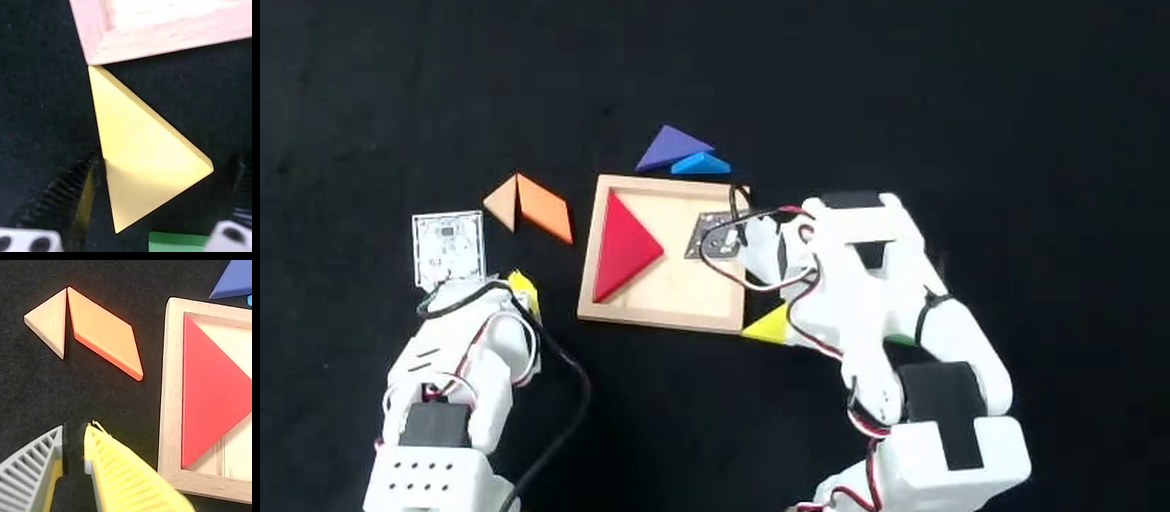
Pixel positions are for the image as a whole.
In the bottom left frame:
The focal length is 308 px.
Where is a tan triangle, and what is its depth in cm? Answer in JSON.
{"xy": [50, 321], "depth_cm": 18.9}
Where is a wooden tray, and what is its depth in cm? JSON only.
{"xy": [171, 391], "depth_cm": 17.8}
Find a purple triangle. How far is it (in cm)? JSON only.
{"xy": [249, 274], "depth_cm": 20.9}
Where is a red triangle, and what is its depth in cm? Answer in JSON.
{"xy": [215, 395], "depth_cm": 17.6}
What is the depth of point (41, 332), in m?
0.186
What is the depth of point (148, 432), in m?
0.171
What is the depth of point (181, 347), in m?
0.189
